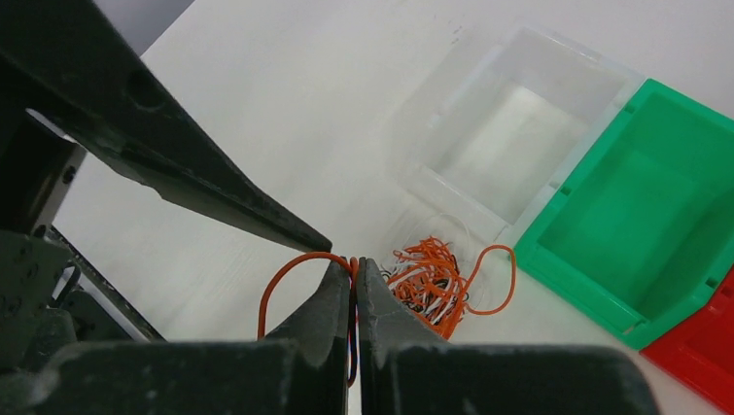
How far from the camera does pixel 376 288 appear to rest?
11.0 centimetres

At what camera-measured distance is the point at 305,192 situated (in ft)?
1.454

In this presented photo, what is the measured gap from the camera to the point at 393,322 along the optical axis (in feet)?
0.287

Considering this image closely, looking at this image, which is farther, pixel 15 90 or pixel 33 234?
pixel 33 234

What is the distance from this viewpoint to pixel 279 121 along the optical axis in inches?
18.83

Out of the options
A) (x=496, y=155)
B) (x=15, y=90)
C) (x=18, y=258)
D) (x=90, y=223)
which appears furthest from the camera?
(x=90, y=223)

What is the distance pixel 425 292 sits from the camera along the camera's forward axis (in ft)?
1.116

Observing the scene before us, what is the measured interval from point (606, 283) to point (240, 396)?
40.7cm

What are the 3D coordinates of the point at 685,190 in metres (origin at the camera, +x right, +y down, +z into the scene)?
(0.291, -0.015, 0.387)

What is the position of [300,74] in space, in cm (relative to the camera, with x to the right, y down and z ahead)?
(-7.8, -15.6, 49.5)

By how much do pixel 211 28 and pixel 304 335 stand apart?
0.559 meters

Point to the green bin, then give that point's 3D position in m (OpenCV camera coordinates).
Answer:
(648, 207), at (0.258, 0.000, 0.387)

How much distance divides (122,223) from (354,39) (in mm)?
339

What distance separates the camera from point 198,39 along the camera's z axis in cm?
53.7

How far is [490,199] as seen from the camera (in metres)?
0.411

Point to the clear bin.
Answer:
(522, 129)

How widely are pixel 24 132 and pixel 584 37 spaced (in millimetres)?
503

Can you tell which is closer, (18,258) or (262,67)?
(18,258)

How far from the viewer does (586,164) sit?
0.330 m

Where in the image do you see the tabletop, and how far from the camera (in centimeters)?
(269, 90), 49.4 centimeters
